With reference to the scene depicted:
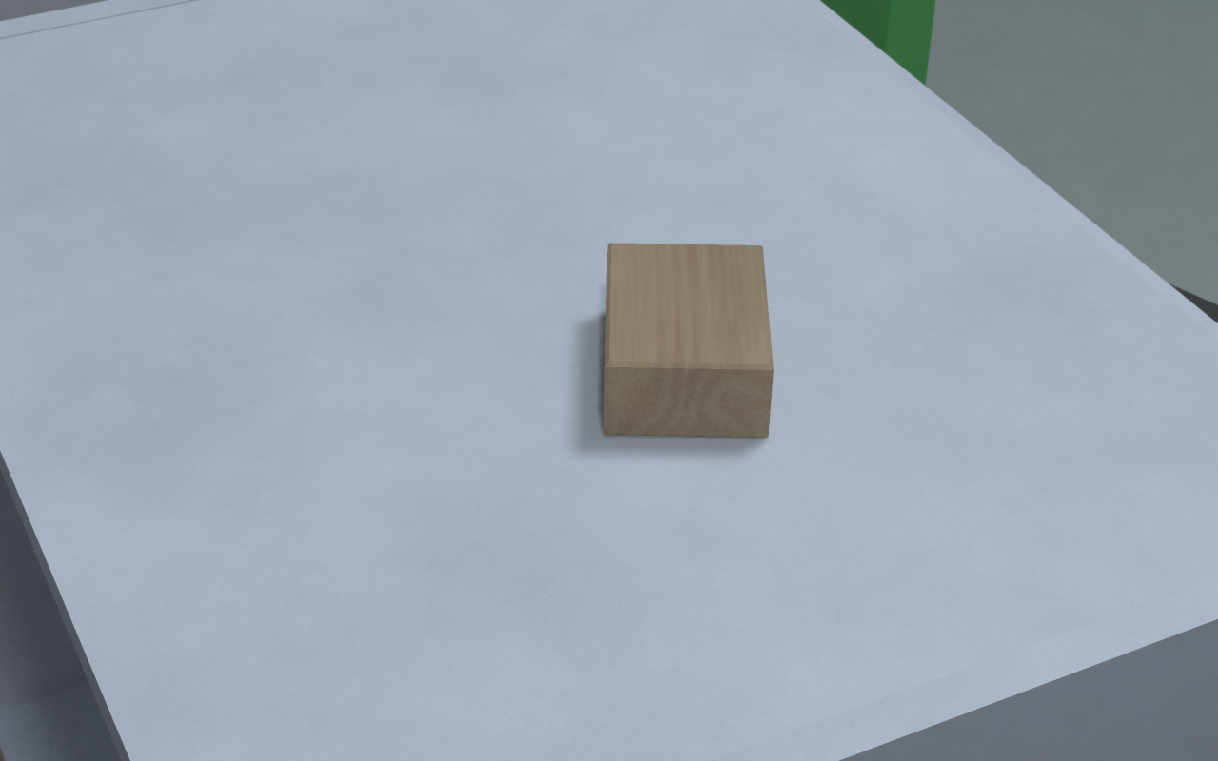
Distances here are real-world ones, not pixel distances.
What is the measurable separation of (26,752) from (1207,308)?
0.522 m

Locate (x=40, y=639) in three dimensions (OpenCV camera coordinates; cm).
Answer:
(-18.4, 8.4, 68.9)

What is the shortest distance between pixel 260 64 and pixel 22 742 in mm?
257

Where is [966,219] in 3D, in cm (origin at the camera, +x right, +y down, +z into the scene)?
(8.5, -3.8, 50.3)

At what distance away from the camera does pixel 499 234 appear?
0.495m

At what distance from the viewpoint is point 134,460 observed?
1.401 ft

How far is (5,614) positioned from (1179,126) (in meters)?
2.063

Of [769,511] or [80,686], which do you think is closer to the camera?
[769,511]

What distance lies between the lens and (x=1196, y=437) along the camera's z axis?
1.437ft

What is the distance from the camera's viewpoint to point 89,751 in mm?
684

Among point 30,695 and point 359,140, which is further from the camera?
point 30,695

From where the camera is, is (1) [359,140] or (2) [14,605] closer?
(1) [359,140]

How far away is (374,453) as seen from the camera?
0.430 m

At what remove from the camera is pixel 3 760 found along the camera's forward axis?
2.265ft

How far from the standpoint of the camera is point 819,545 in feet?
1.343

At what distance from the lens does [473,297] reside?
475 millimetres

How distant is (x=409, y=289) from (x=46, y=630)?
271 mm
